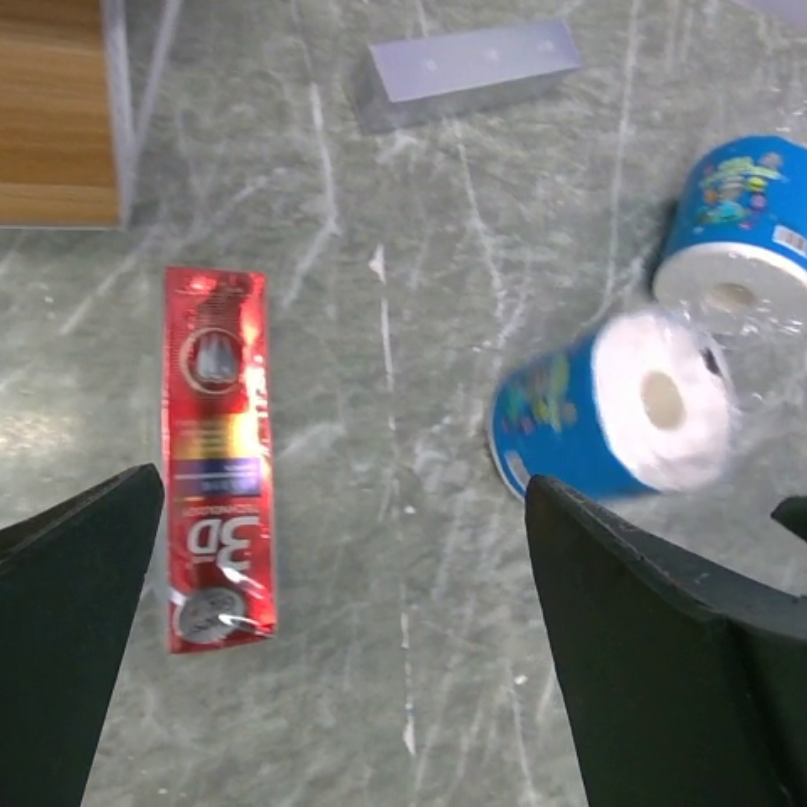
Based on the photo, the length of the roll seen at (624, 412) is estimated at 14.9 cm.
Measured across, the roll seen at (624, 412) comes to 9.9 cm.
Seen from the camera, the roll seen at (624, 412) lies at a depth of 36.8 cm.
